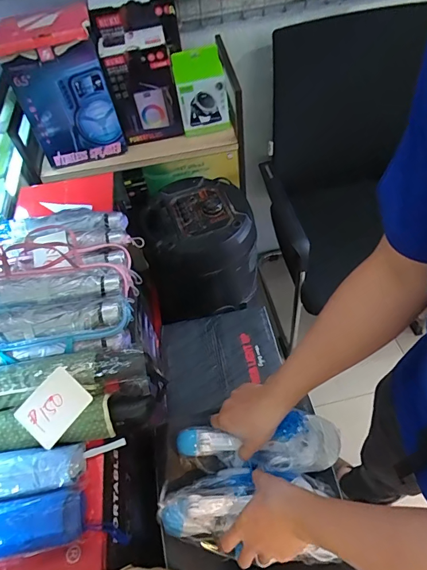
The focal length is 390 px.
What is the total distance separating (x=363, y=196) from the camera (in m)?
1.334

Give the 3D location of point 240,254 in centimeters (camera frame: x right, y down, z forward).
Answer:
(6.0, -6.7, 87.0)

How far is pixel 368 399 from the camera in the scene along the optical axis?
1317mm

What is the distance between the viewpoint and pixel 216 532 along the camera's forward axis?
1.800ft

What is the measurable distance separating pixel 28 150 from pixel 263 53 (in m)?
0.686

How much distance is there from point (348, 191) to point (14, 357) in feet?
3.803

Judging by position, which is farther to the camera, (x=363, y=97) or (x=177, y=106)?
(x=363, y=97)

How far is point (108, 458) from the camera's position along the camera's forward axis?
565mm

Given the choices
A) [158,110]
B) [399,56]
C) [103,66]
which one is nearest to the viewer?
[103,66]

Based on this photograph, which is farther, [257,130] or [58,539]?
[257,130]

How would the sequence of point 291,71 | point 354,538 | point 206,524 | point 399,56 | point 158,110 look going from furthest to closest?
point 399,56 > point 291,71 > point 158,110 > point 206,524 > point 354,538

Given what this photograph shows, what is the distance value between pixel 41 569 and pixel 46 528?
0.058 metres

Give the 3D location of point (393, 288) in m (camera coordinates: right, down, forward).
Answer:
(0.207, 0.004, 0.446)

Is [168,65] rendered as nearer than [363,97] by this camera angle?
Yes

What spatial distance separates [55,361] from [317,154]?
1.054 meters

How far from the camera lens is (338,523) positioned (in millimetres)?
391

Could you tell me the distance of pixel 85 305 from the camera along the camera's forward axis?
1.842 ft

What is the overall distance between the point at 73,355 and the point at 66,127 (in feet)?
1.960

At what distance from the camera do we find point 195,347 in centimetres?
92.4

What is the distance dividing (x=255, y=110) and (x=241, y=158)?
0.951 feet

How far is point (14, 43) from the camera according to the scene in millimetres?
781

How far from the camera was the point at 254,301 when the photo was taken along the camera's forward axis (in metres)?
1.010

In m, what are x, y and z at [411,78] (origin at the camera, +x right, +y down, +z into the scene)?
(0.637, -0.663, 1.248)
